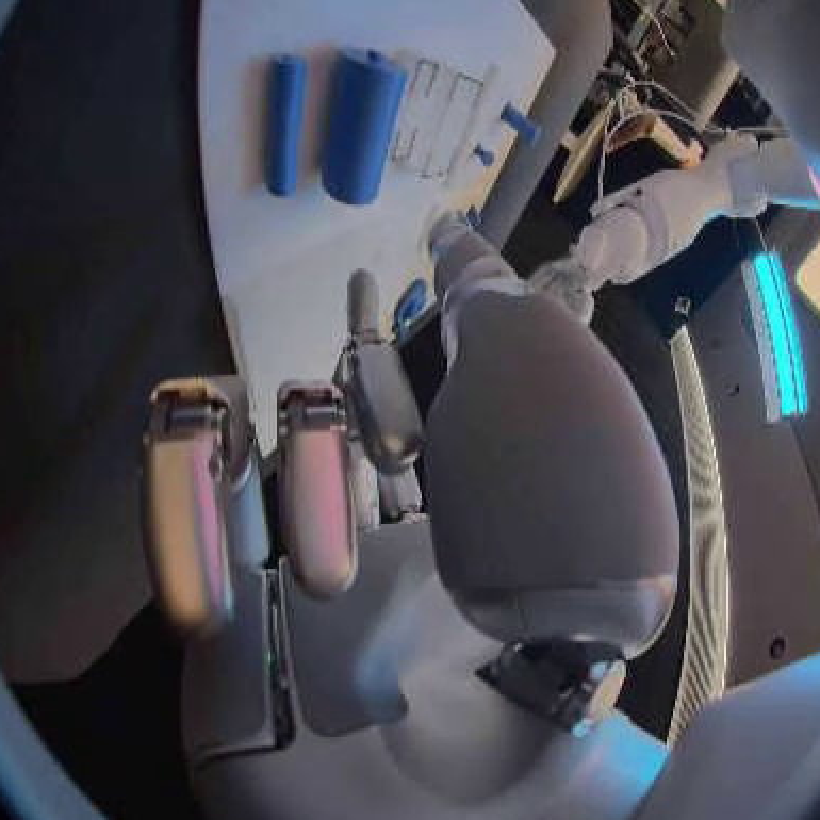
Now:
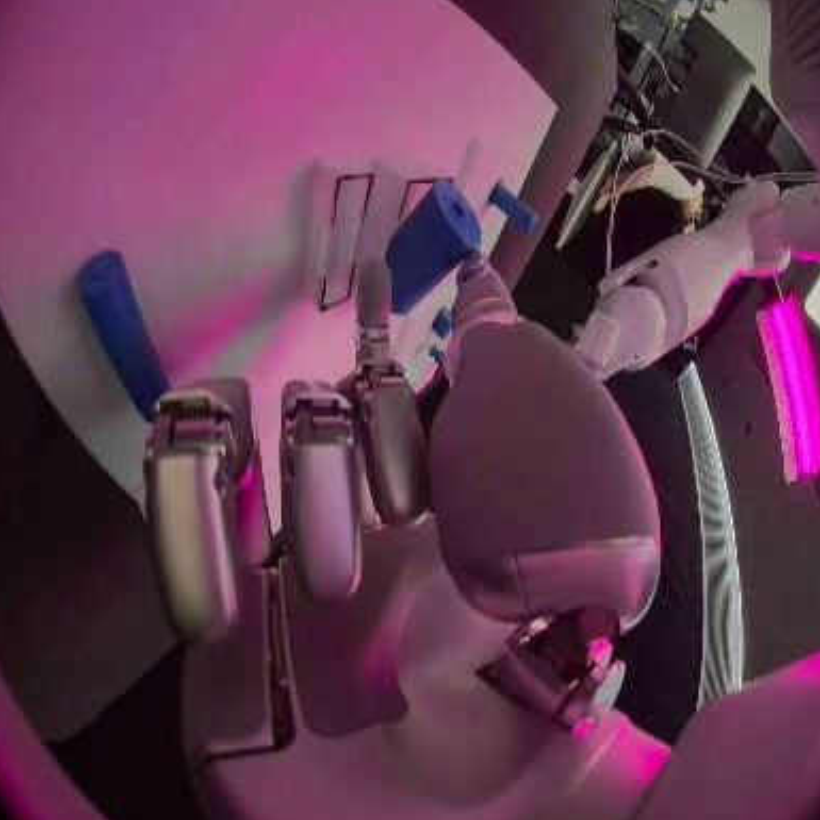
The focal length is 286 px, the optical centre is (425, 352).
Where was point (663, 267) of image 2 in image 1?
[647, 196]
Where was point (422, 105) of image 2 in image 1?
[460, 28]
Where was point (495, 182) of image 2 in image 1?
[505, 103]
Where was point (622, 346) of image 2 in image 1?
[610, 256]
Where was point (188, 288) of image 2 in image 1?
[309, 110]
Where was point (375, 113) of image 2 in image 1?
[433, 27]
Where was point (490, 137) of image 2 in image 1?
[503, 63]
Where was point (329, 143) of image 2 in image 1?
[405, 40]
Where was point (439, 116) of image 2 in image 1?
[470, 38]
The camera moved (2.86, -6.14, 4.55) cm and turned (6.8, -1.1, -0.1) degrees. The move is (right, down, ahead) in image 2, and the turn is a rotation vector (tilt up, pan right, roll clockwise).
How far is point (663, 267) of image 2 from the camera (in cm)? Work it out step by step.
Match in image 1: (647, 196)
Lens distortion: too large to triangulate
Depth by eye ≈ 30.0 cm
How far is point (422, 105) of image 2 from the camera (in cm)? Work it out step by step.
Match in image 1: (460, 28)
Lens distortion: too large to triangulate
Depth by eye ≈ 12.0 cm
